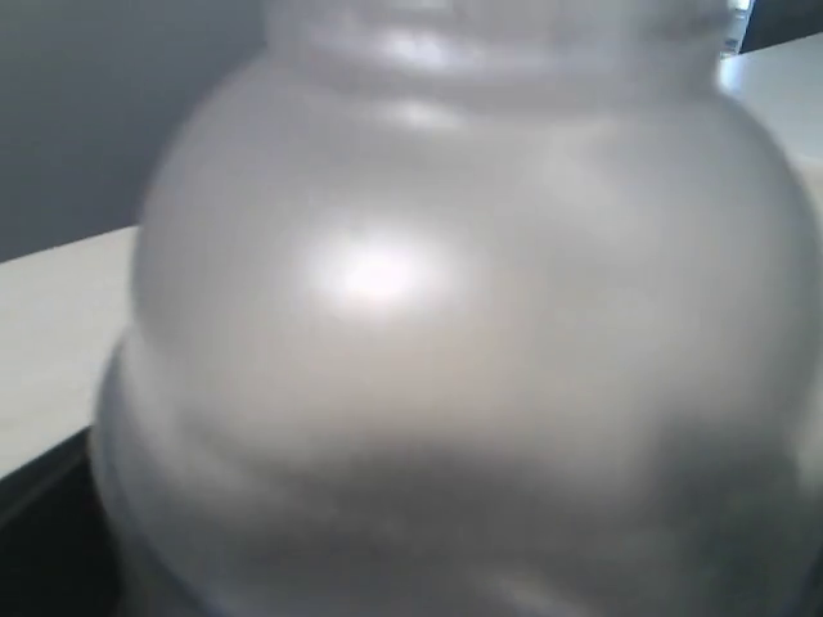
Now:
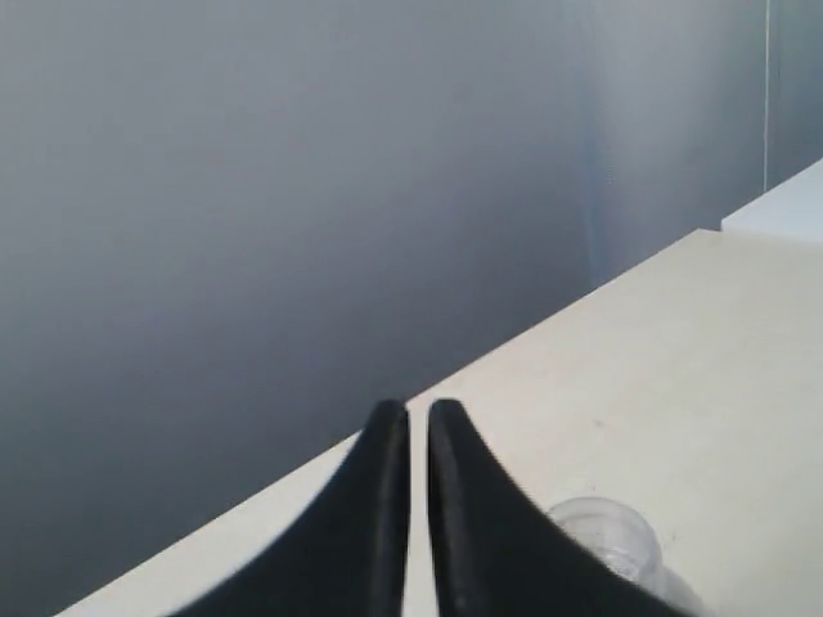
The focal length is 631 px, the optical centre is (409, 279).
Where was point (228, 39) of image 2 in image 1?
out of view
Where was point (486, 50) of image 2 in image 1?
out of view
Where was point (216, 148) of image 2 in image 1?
out of view
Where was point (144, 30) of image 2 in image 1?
out of view
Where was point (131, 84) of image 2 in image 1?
out of view
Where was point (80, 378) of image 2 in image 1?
out of view
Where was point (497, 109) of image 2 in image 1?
out of view
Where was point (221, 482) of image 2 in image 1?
out of view
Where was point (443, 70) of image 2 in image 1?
out of view
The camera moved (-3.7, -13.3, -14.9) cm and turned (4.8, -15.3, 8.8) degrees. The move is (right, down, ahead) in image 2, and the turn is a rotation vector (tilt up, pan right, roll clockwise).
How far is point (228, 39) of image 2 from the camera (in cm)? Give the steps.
Same point in image 1: out of view, so can't triangulate
Estimated depth: about 76.5 cm
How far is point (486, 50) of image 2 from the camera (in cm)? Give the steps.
Same point in image 1: out of view, so can't triangulate
Estimated depth: about 96.2 cm
